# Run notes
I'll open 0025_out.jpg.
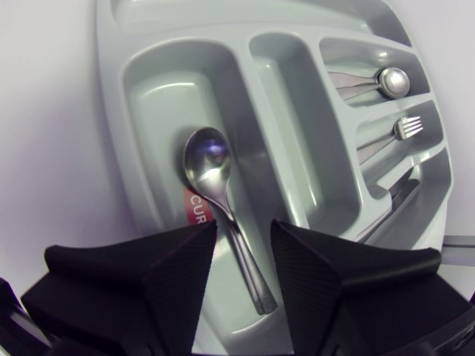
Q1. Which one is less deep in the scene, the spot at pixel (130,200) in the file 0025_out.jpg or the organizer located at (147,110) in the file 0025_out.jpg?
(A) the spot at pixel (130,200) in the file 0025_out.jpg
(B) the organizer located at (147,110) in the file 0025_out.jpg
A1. (A) the spot at pixel (130,200) in the file 0025_out.jpg

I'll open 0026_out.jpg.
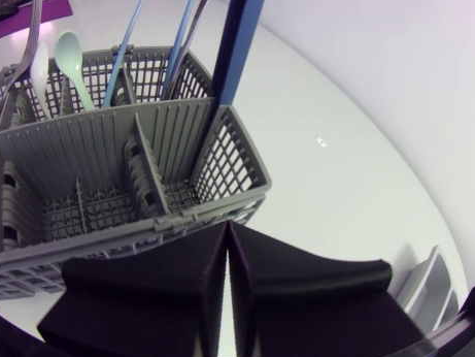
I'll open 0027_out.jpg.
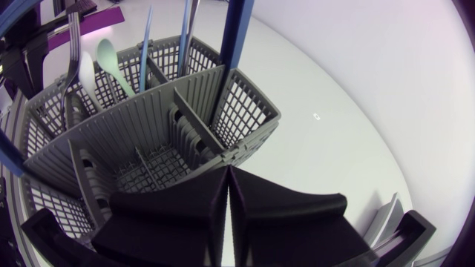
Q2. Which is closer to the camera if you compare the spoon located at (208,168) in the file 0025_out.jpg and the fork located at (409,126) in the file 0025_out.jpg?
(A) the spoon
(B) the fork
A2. (A) the spoon

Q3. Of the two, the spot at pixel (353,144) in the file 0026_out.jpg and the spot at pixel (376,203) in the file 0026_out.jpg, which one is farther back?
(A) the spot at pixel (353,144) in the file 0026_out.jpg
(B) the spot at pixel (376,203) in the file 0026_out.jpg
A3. (A) the spot at pixel (353,144) in the file 0026_out.jpg

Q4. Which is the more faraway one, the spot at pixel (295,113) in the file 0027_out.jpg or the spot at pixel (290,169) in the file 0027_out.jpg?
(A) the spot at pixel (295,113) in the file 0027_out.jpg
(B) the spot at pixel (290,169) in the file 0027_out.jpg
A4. (A) the spot at pixel (295,113) in the file 0027_out.jpg

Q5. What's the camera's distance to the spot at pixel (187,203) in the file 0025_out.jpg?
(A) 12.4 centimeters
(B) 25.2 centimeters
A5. (A) 12.4 centimeters

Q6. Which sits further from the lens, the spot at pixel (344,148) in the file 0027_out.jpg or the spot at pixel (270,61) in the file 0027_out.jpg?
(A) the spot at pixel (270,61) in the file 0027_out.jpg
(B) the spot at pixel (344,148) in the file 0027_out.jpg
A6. (A) the spot at pixel (270,61) in the file 0027_out.jpg

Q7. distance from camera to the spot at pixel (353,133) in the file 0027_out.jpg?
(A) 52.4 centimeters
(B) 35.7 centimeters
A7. (B) 35.7 centimeters

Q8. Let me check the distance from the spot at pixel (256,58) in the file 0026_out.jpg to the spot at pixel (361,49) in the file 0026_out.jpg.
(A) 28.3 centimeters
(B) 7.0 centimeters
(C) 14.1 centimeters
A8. (A) 28.3 centimeters

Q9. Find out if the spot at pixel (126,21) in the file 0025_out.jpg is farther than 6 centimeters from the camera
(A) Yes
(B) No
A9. (A) Yes

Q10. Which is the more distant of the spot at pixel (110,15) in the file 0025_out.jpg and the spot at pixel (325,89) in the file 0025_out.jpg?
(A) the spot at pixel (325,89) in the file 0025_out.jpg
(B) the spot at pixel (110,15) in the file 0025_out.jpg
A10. (A) the spot at pixel (325,89) in the file 0025_out.jpg

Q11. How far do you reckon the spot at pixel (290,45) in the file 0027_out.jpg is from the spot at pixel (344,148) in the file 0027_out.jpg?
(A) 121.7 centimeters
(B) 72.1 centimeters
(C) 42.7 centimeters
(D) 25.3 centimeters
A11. (C) 42.7 centimeters

